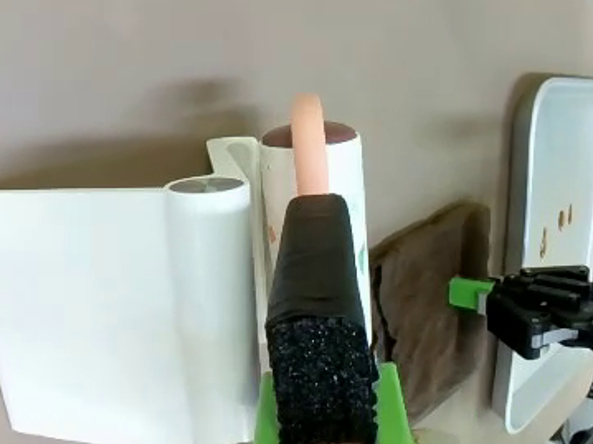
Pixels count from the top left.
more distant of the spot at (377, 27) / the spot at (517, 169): the spot at (517, 169)
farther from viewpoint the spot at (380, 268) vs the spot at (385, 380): the spot at (380, 268)
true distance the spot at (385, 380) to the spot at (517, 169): 41.6 cm
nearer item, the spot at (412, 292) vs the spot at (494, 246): the spot at (412, 292)
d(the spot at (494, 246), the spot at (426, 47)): 20.7 cm
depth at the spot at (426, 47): 39.1 cm
